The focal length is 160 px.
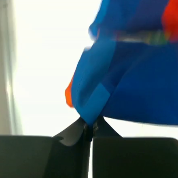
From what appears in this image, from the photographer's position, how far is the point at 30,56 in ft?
1.40

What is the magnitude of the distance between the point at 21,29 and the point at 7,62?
0.10m

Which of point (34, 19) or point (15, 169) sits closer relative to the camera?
point (15, 169)

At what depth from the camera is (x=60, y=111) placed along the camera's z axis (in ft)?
1.40

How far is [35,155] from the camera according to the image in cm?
3.1

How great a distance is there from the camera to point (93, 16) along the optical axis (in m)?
0.39

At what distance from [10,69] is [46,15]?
0.17m

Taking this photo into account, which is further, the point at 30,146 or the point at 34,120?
the point at 34,120

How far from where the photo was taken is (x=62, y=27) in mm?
407

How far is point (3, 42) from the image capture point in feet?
1.46

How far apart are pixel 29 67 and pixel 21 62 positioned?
2.4 centimetres

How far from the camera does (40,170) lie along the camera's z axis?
0.097 feet

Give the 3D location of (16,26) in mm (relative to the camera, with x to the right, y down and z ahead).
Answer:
(-189, -163, 424)

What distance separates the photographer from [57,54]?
1.363 feet

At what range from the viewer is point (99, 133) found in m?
0.08

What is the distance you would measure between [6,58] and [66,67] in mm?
174

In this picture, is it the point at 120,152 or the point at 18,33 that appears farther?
the point at 18,33

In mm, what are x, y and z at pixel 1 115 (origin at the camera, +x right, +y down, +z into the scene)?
(-237, 71, 442)

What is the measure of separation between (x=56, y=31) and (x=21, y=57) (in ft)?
0.39

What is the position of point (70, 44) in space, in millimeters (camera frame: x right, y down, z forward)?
(-47, -116, 408)
